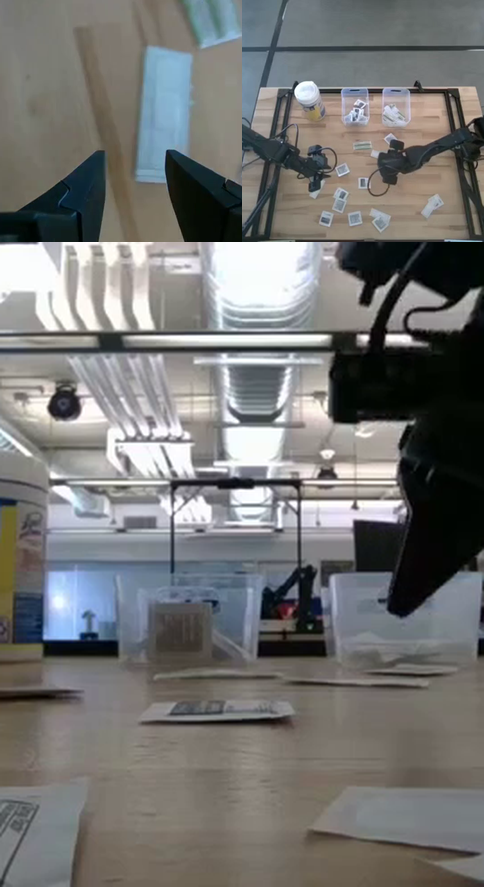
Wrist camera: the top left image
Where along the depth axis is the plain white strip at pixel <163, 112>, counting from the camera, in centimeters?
Approximately 16.1 cm.
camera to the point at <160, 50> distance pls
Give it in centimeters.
Looks like 16.4 cm.
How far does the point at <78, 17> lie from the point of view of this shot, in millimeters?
It's about 153 mm away.
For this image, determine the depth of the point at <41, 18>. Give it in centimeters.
Around 14.7 cm.
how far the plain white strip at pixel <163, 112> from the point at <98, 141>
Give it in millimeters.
48 mm or so.
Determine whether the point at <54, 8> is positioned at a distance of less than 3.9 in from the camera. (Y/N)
N
